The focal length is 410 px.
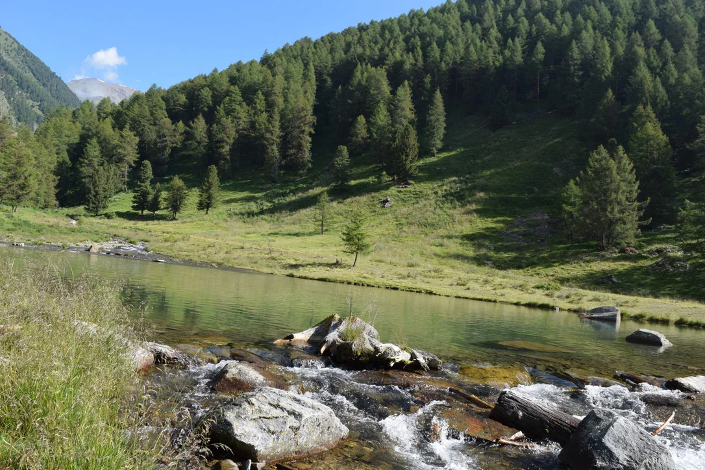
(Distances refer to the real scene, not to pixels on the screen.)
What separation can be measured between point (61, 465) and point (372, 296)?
27759 millimetres

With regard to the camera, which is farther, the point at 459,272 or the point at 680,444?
the point at 459,272

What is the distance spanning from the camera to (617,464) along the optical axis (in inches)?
277

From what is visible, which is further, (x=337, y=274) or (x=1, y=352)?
(x=337, y=274)

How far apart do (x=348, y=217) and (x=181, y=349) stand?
6671 cm

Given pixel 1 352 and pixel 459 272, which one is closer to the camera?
pixel 1 352

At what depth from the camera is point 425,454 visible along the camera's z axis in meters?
7.71

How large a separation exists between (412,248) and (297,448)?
192ft

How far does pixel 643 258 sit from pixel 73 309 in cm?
6366

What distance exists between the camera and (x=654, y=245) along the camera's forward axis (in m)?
57.3

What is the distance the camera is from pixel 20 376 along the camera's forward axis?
4508 millimetres

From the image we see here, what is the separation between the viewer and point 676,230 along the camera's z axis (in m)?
59.3

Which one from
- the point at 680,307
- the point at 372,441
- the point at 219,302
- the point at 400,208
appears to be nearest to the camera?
the point at 372,441

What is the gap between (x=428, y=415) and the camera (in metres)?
9.49

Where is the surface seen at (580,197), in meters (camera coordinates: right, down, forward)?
(36.29, -6.04, 65.38)

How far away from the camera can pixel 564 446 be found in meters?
8.12

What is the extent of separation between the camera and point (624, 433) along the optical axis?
7.46m

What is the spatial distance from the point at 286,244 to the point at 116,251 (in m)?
24.3

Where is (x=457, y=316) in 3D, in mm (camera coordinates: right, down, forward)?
(7070, 5494, 27719)

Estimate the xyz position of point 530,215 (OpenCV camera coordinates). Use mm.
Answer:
(31370, -3384, 72625)

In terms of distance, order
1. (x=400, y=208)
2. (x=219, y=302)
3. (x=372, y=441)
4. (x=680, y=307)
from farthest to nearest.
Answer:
1. (x=400, y=208)
2. (x=680, y=307)
3. (x=219, y=302)
4. (x=372, y=441)

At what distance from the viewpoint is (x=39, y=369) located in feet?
14.4

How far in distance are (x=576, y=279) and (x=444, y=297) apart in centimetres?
2228
